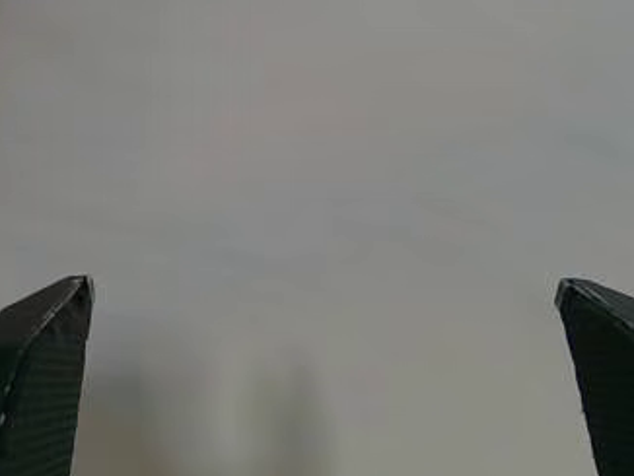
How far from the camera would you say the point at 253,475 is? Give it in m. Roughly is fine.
Depth: 0.32 m.

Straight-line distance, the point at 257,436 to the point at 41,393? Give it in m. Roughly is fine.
Approximately 0.25 m.

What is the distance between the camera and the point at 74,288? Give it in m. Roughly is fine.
Somewhere near 0.10 m.

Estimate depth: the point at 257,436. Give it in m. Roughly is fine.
It's roughly 0.33 m from the lens.

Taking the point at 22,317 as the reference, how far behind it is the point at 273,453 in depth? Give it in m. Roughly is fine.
0.23 m.

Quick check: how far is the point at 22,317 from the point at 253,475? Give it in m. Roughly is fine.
Straight line: 0.24 m.

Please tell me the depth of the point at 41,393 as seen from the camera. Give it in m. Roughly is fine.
0.09 m or so.

